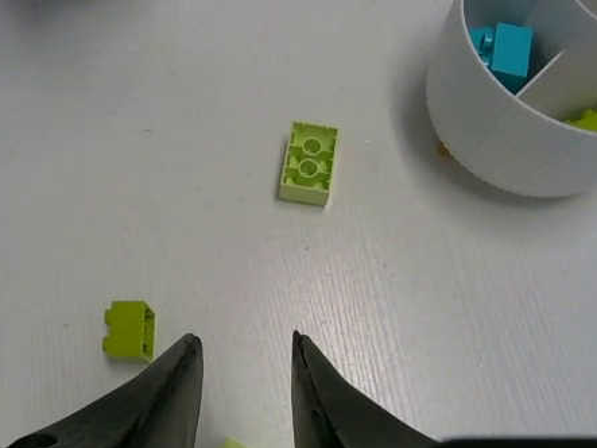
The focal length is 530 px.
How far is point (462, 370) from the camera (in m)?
0.322
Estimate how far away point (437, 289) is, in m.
0.336
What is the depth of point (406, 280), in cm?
33.7
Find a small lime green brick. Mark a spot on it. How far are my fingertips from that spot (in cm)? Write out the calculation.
Where the fingertips would meet: pixel (246, 347), depth ≈ 14.9 cm
Small lime green brick: pixel (128, 342), depth ≈ 29.5 cm
Forward = object depth - fingertip depth = 29.5 - 14.9 = 14.6 cm
Right of the fingertips ≈ -7.2 cm
Down from the fingertips ≈ 1.3 cm
Straight-line distance = √(forward² + right² + down²) = √(14.6² + (-7.2)² + 1.3²) = 16.3 cm
